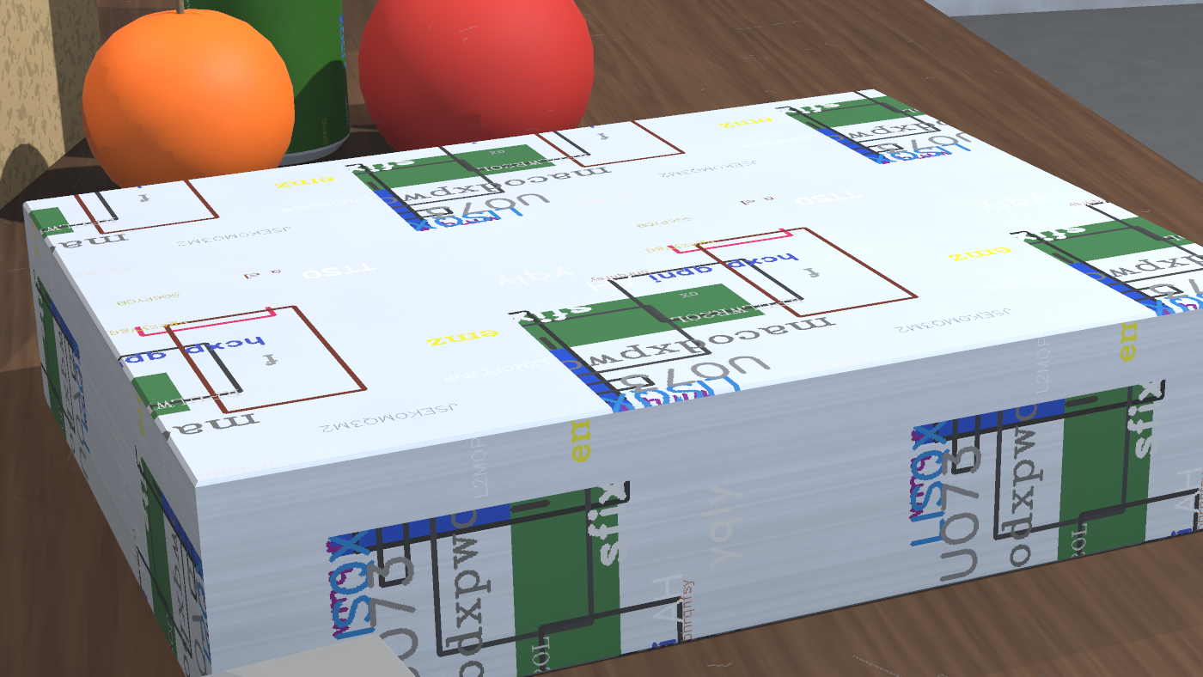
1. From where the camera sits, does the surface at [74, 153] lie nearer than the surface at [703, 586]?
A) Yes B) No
B
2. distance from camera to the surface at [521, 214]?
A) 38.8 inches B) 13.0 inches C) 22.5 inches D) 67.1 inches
C
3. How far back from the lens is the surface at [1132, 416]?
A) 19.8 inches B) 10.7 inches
A
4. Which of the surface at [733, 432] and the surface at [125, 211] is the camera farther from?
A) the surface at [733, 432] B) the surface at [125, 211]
B
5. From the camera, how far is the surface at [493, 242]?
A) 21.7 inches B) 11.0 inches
A
